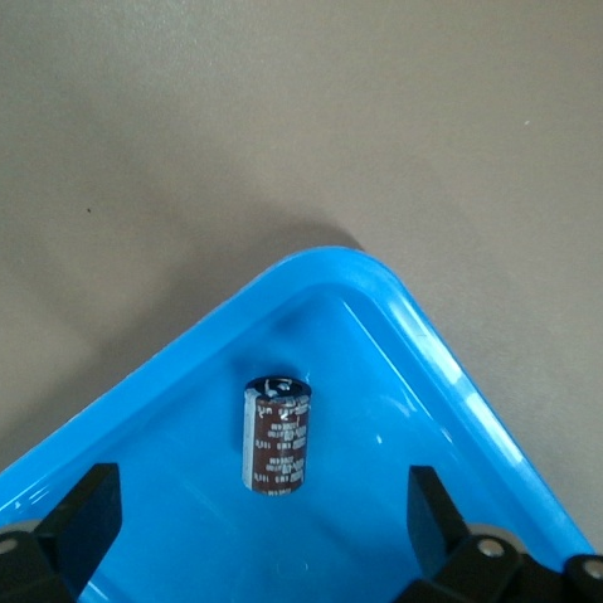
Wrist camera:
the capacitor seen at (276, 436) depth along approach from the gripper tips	0.044 m
